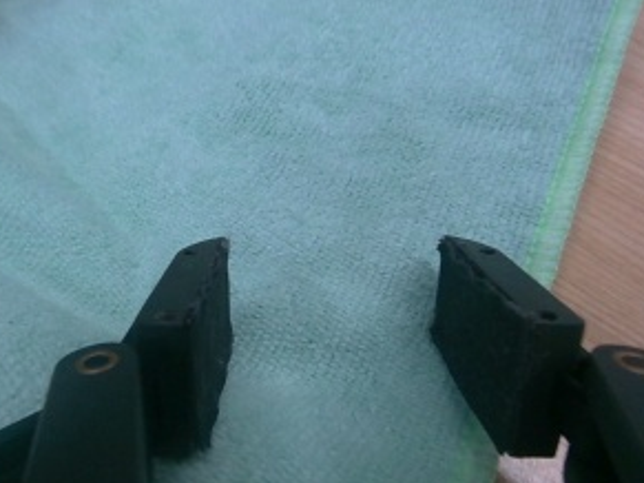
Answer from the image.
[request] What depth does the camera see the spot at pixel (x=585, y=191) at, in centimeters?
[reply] Around 12.6 cm.
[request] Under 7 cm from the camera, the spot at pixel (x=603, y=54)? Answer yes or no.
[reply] No
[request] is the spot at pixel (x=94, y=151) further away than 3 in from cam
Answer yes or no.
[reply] Yes
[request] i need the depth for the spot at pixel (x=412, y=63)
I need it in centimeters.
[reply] I'd say 14.5 cm.
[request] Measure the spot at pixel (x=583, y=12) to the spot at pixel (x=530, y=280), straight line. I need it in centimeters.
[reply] I'd say 11.8 cm.
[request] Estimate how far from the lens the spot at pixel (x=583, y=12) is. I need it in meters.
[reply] About 0.154 m.
